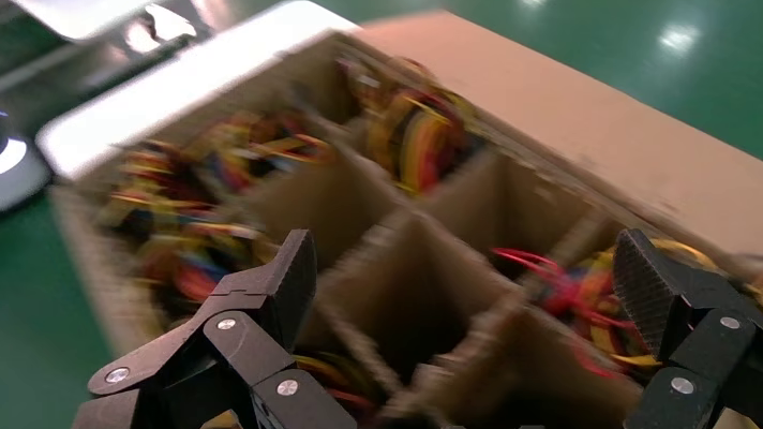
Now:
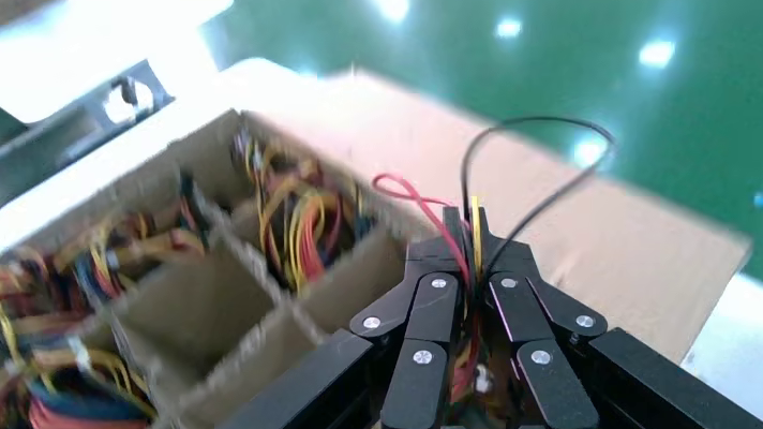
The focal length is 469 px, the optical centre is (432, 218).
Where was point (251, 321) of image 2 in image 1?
[348, 230]
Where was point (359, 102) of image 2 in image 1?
[456, 37]
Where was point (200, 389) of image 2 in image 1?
[339, 273]
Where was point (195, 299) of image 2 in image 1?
[309, 202]
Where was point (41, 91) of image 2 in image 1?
[80, 11]
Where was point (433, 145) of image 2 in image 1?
[534, 81]
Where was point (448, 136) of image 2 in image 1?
[547, 72]
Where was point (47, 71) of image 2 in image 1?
out of view
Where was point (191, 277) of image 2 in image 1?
[309, 179]
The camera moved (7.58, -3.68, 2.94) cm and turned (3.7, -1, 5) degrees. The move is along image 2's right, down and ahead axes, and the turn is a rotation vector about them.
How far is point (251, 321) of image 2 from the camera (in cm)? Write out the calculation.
In image 1: (348, 230)
Lens distortion: small
Corrected for the turn = (348, 230) rotated by (-3.7, 1, -5) degrees = (359, 267)
Shift in x = 359 - 251 = 108 px
Pixels from centre = 359 - 432 = -73 px
Depth = (focal length · move right - pixels from centre · move ahead) / shift = (469 · 7.58 - (-73) · 2.94) / 108 = (3555.02 - (-214.62)) / 108 = 3769.64 / 108 = 34.9 cm
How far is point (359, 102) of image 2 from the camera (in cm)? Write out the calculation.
In image 1: (456, 37)
Lens distortion: small
Corrected for the turn = (456, 37) rotated by (-3.7, 1, -5) degrees = (449, 69)
Shift in x = 449 - 359 = 90 px
Pixels from centre = 449 - 432 = 17 px
Depth = (focal length · move right - pixels from centre · move ahead) / shift = (469 · 7.58 - 17 · 2.94) / 90 = (3555.02 - 49.98) / 90 = 3505.04 / 90 = 38.9 cm
